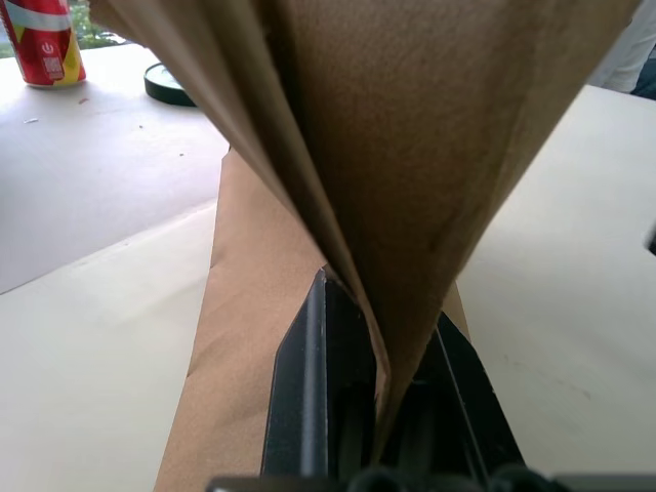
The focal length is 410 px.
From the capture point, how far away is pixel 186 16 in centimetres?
6.8

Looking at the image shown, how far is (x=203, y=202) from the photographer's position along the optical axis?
0.25 metres

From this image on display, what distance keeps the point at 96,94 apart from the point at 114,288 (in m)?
0.26

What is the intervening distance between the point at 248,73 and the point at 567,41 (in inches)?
2.07

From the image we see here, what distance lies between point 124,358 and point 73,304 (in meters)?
0.04

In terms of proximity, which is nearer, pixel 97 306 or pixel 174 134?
pixel 97 306

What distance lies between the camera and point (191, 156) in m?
0.29

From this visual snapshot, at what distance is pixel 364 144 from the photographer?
66 millimetres

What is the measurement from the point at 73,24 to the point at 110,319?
1.077ft

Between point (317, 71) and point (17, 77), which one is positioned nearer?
point (317, 71)

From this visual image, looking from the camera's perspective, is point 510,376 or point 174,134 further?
point 174,134

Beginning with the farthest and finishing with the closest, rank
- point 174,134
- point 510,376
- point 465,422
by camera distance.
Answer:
1. point 174,134
2. point 510,376
3. point 465,422

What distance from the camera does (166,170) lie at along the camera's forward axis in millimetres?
271

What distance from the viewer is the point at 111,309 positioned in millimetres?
179

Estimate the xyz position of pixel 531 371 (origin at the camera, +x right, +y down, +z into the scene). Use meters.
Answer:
(0.092, 0.054, 0.180)

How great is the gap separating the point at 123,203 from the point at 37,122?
15.0 centimetres

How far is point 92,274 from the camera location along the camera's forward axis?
194 mm

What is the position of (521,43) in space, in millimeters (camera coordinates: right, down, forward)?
(31, -33, 64)

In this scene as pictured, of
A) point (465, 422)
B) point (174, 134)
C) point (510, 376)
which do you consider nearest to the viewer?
point (465, 422)

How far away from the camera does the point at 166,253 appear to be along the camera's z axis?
0.684ft

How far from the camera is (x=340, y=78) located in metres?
0.07

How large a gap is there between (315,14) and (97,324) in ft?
0.52

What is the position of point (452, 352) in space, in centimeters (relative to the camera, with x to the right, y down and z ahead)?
(2.1, 1.7, 6.8)
